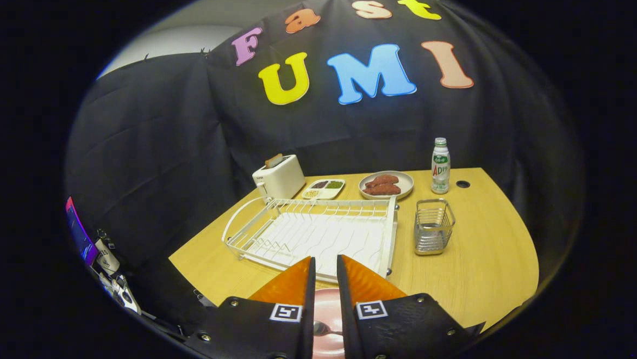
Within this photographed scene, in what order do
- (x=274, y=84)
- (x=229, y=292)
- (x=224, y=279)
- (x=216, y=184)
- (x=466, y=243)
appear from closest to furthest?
(x=466, y=243) < (x=229, y=292) < (x=224, y=279) < (x=274, y=84) < (x=216, y=184)

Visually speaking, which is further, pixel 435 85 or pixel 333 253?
pixel 435 85

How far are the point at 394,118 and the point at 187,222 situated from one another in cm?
130.0

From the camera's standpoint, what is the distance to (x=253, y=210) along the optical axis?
2.266 ft

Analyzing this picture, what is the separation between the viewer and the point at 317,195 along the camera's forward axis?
655mm

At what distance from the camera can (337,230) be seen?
0.440 metres

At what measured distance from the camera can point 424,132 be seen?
0.629 metres

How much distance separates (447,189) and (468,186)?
0.101m

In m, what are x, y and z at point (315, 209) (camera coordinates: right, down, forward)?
(-0.010, 0.113, 0.578)

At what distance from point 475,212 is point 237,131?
3.962 ft

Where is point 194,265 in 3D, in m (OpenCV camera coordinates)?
(-0.408, 0.309, 0.408)

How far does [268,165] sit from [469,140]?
0.871 m

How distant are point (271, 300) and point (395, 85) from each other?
82.8 centimetres

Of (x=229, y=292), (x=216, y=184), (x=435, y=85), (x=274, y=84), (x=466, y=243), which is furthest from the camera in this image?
(x=216, y=184)

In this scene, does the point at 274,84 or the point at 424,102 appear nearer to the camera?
the point at 424,102

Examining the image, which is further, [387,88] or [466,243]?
[387,88]

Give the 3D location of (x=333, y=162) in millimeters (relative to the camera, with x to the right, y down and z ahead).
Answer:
(71, -92, 847)

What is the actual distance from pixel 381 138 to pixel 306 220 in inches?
19.68

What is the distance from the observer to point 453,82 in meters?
0.477

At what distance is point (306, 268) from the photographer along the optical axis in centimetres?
11.4

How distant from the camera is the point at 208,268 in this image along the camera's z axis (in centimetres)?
38.8

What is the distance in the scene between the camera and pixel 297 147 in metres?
0.887

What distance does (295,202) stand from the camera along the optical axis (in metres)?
0.541
